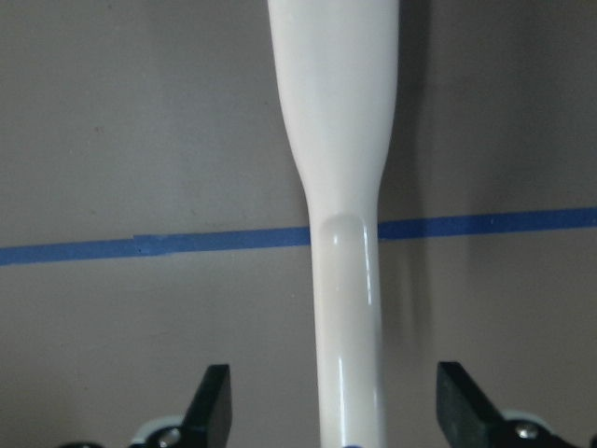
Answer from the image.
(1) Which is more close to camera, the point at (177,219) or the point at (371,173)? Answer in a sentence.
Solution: Weighing the point at (177,219) against the point at (371,173) for camera distance, the nearer is the point at (371,173).
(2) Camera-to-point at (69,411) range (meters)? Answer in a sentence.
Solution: The point at (69,411) appears at a camera distance of 0.255 m.
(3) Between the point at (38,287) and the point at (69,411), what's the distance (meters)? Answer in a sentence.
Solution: The direct distance between the point at (38,287) and the point at (69,411) works out to 0.084 m.
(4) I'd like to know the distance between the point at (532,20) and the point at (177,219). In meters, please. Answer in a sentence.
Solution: The distance from the point at (532,20) to the point at (177,219) is 0.175 m.
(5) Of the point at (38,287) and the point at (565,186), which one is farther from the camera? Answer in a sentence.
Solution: Checking the point at (565,186) against the point at (38,287), the farther from the camera turns out to be the point at (38,287).
